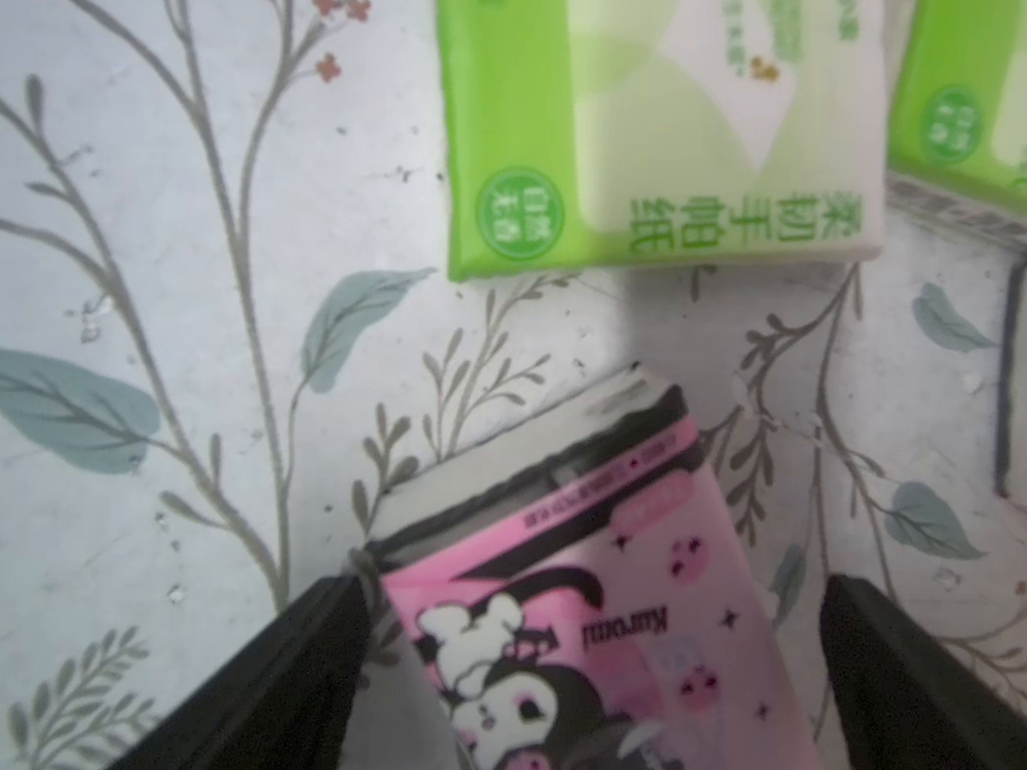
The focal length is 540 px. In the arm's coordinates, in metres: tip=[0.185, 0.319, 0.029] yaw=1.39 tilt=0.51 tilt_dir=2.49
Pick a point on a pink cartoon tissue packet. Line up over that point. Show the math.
Pink cartoon tissue packet: pixel (573, 594)
Where the gripper would land: (594, 614)
Gap right in the picture ≈ -0.007 m
Gap up in the picture ≈ 0.012 m
Picture right, in the arm's axes = (cos(yaw), sin(yaw)) = (cos(1.39), sin(1.39)) = (0.180, 0.984)
Picture up, in the arm's axes = (-sin(yaw), cos(yaw)) = (-0.984, 0.180)
Move = gap right × picture right + gap up × picture up = -0.007 × (0.180, 0.984) + 0.012 × (-0.984, 0.180) = (-0.013, -0.005) m
New position = tip + move = (0.185, 0.319) + (-0.013, -0.005) = (0.172, 0.314) m
Distance to move = √((-0.013)² + (-0.005)²) = 0.014 m
Lined up before the move (within 0.02 m)? 0.014 < 0.02, so yes
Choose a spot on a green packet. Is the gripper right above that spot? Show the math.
Green packet: pixel (664, 30)
Where the gripper would land: (594, 614)
Gap right in the picture ≈ 0.006 m
Gap up in the picture ≈ 0.089 m
Picture right, in the arm's axes = (cos(yaw), sin(yaw)) = (cos(1.39), sin(1.39)) = (0.180, 0.984)
Picture up, in the arm's axes = (-sin(yaw), cos(yaw)) = (-0.984, 0.180)
Move = gap right × picture right + gap up × picture up = 0.006 × (0.180, 0.984) + 0.089 × (-0.984, 0.180) = (-0.086, 0.022) m
New position = tip + move = (0.185, 0.319) + (-0.086, 0.022) = (0.099, 0.341) m
Distance to move = √((-0.086)² + 0.022²) = 0.089 m
Lined up (within 0.02 m)? 0.089 ≥ 0.02, so no
